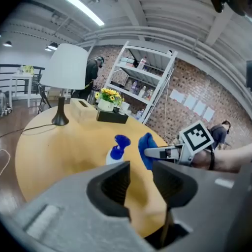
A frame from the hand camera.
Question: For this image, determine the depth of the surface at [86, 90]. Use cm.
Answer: Roughly 141cm.

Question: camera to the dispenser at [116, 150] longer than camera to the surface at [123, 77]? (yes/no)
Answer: No.

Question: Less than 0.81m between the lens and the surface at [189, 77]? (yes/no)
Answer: No.

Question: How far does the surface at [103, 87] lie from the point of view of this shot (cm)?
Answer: Roughly 204cm.

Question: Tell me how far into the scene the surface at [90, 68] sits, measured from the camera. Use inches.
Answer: Roughly 45in.

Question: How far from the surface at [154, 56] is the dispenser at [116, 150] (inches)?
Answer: Roughly 62in.

